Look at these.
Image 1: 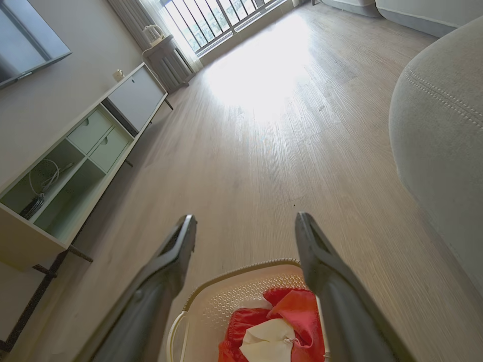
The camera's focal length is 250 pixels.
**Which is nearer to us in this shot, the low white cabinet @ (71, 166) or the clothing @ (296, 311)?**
The clothing, I think.

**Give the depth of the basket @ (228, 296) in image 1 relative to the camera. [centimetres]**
I'd say 51.2 centimeters.

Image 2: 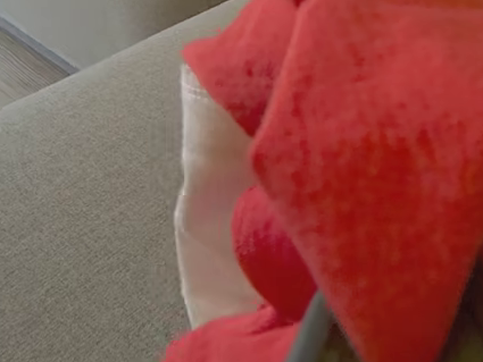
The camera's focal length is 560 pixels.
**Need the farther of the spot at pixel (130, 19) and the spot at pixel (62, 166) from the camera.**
Looks like the spot at pixel (130, 19).

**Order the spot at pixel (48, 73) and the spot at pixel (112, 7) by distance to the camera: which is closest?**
The spot at pixel (112, 7) is nearer the lens.

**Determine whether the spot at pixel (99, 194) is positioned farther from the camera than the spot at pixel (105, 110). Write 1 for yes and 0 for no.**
0

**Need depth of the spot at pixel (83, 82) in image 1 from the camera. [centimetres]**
Roughly 214.8 centimeters from the viewpoint.

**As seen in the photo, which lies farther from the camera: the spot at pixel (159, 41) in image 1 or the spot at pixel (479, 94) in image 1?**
The spot at pixel (159, 41) in image 1 is further away.

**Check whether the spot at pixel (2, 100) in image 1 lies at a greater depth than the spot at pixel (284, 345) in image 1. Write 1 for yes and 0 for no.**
1

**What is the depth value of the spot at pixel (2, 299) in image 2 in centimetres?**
26.0 centimeters from the camera.

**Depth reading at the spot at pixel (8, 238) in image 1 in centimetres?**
The depth is 106.9 centimeters.

